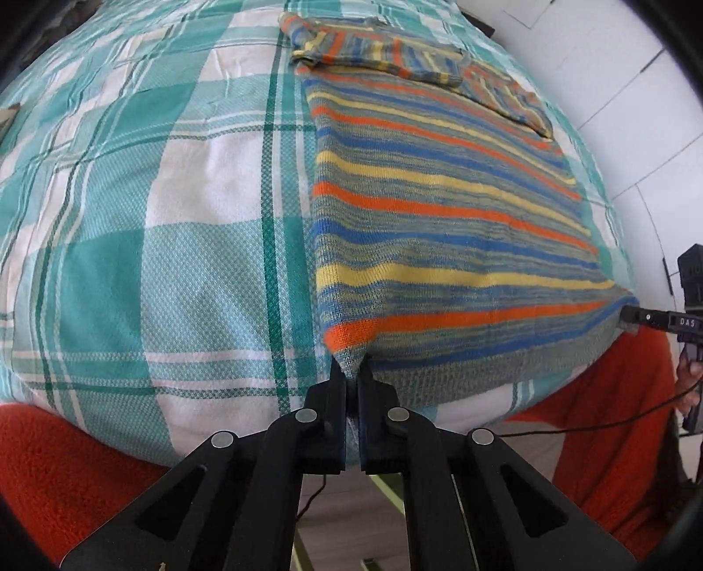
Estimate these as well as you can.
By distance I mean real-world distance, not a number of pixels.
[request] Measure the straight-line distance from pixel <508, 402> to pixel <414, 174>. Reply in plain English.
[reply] Going straight from pixel <508, 402> to pixel <414, 174> covers 7.3 inches.
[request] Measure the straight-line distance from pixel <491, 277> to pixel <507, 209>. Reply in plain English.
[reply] Going straight from pixel <491, 277> to pixel <507, 209> covers 3.2 inches.
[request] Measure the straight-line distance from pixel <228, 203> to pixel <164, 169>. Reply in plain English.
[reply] Going straight from pixel <228, 203> to pixel <164, 169> covers 2.6 inches.
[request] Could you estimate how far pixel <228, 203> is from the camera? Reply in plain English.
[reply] From the look of it, pixel <228, 203> is 5.9 inches from the camera.
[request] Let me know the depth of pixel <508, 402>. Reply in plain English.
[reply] The camera's distance to pixel <508, 402> comes out to 6.3 inches.
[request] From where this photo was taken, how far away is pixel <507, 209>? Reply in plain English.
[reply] The depth of pixel <507, 209> is 8.0 inches.
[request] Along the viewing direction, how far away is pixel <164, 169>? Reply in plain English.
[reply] Pixel <164, 169> sits 5.8 inches from the camera.
